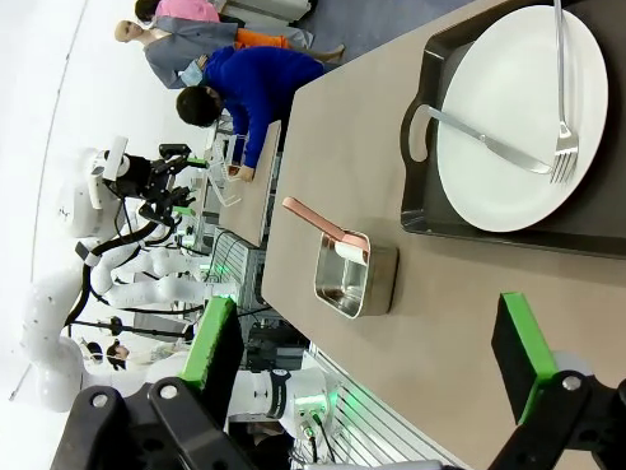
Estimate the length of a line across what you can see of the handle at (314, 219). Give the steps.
True size ≈ 10.8 cm
Edge pixels: (284, 199), (342, 237)
Apparent size = √((342 - 284)² + (237 - 199)²) = 69 px
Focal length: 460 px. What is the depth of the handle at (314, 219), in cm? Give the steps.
Distance from the camera = focal length · true size / apparent size = 460 · 10.8 / 69 = 72.0 cm
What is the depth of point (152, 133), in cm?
435.5
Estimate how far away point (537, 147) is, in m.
0.467
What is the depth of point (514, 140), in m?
0.499
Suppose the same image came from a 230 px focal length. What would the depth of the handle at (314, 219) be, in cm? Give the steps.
Distance from the camera = focal length · true size / apparent size = 230 · 10.8 / 69 = 36.0 cm
